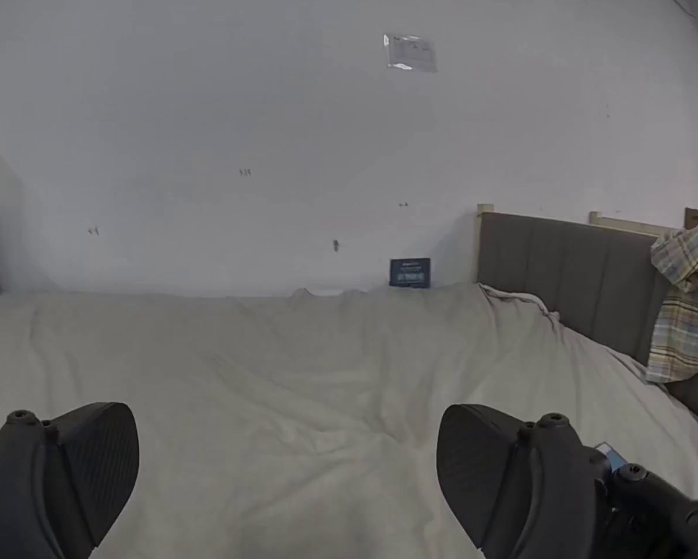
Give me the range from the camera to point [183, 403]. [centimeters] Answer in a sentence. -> The camera is 50.4cm from point [183, 403].
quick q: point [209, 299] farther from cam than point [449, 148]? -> no
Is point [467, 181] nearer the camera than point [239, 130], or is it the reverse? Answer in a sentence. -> The closer one is point [239, 130].
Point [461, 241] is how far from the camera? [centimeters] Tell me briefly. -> Roughly 136.1cm from the viewpoint.
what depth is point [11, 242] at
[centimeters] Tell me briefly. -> About 93.3cm.
